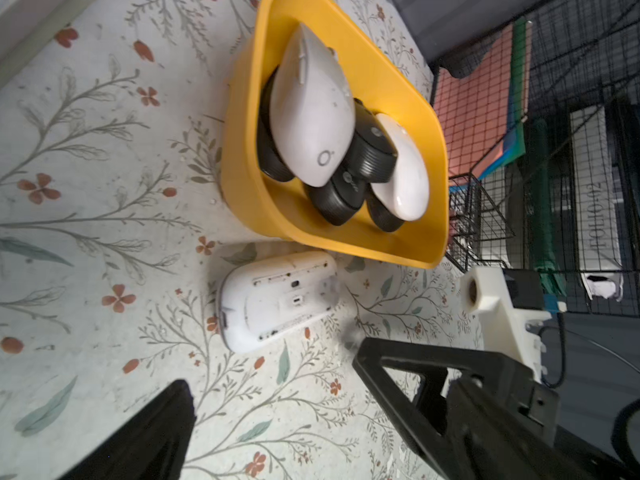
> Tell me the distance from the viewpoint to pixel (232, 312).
about 0.162 m
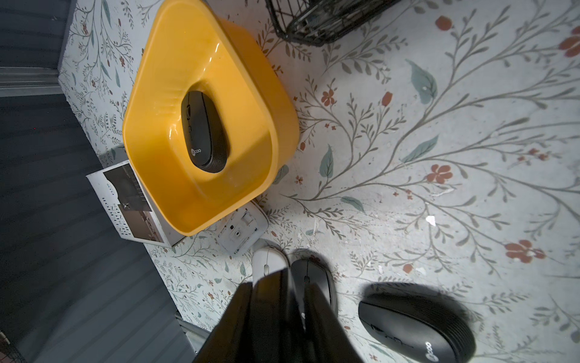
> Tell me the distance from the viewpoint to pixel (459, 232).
about 0.167 m
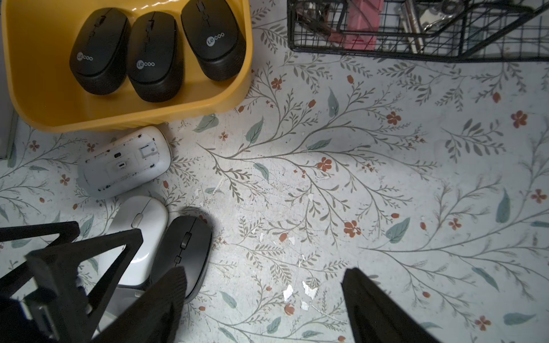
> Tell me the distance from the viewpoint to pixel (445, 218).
about 0.216 m
